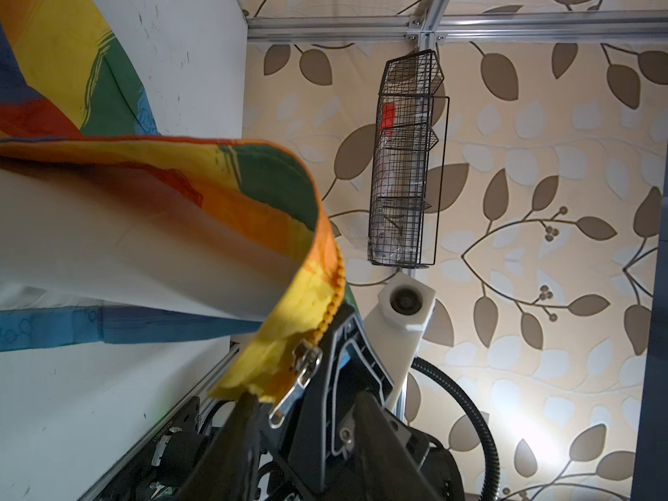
> Answer this for the image: point <246, 94> closer to the camera than point <165, 73>? Write 1 for yes and 0 for no.
0
> hey which is further back, point <201, 24> or point <404, 21>
Point <404, 21> is farther.
> i need the depth for point <560, 120>
Round it.
0.67 m from the camera.
> what depth is point <314, 117> at
Round it.
The camera is 0.69 m from point <314, 117>.
> How far away from the viewer does point <523, 278> sit? Round it.
0.68 m, roughly.
